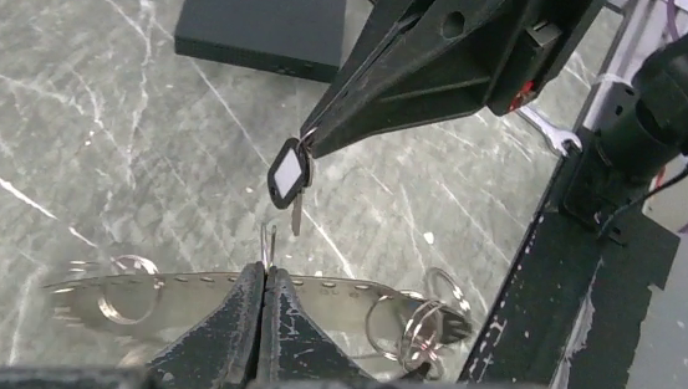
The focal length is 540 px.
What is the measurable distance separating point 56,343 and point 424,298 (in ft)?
0.932

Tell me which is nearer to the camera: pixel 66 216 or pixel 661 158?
pixel 66 216

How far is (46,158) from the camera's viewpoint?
42.7 cm

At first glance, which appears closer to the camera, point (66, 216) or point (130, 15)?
point (66, 216)

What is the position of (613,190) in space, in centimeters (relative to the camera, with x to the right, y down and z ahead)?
(25.2, -0.3, 52.9)

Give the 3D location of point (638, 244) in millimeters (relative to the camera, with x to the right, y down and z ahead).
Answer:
(270, 47, 520)

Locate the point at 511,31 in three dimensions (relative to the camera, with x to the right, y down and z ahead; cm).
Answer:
(6.0, -5.9, 20.2)

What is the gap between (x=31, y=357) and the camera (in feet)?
1.153

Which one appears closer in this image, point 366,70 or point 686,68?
point 366,70

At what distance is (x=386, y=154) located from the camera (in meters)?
0.509

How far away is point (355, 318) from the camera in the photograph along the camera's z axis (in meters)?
0.423

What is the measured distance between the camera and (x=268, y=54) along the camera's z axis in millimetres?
506

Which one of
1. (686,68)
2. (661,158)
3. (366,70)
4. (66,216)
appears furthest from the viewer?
(661,158)

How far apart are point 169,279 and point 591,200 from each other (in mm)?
387

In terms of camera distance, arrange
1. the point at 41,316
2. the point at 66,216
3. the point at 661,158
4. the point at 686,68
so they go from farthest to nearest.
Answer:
1. the point at 661,158
2. the point at 686,68
3. the point at 66,216
4. the point at 41,316

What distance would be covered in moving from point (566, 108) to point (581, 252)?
173 millimetres

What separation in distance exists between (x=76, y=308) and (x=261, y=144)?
8.19 inches

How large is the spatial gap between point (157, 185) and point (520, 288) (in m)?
0.320

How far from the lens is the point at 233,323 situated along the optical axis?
0.098 meters

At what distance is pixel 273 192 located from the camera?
0.265 metres

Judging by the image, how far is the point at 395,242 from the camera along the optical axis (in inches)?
18.33

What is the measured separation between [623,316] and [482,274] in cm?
12.6

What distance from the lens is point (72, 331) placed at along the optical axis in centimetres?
36.8
